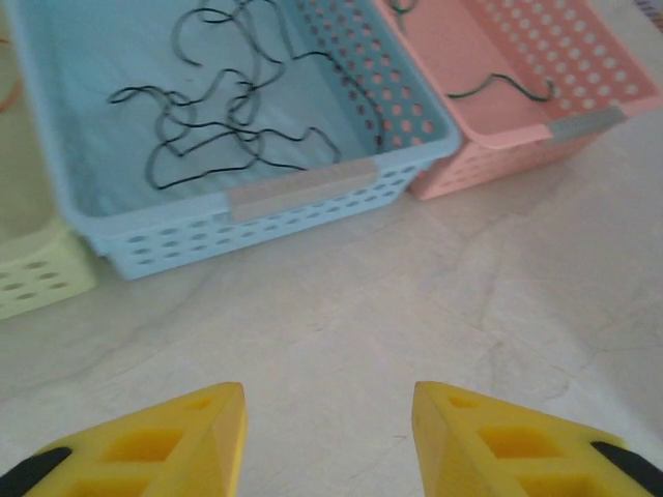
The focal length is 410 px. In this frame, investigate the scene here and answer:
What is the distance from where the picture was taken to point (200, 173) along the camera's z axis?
10.86 inches

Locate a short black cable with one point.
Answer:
[506,79]

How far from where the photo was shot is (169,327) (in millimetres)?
233

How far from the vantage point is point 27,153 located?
0.253m

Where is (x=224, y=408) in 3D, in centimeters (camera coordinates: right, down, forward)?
(-1.9, 3.0, 7.7)

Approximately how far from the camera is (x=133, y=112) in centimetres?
28.4

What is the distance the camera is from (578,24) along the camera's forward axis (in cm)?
35.3

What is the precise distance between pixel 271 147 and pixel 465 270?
0.554ft

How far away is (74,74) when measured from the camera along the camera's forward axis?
0.285 metres

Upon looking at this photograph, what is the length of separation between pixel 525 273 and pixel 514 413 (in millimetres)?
266

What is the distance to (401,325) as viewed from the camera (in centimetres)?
26.8

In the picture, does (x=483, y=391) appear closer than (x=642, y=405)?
Yes

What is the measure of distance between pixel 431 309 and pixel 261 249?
0.122m

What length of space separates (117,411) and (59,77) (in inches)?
8.81

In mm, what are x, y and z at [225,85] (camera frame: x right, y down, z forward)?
(-78, -128, 315)

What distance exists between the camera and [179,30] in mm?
329

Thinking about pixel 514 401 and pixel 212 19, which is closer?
pixel 514 401

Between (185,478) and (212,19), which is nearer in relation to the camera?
(185,478)
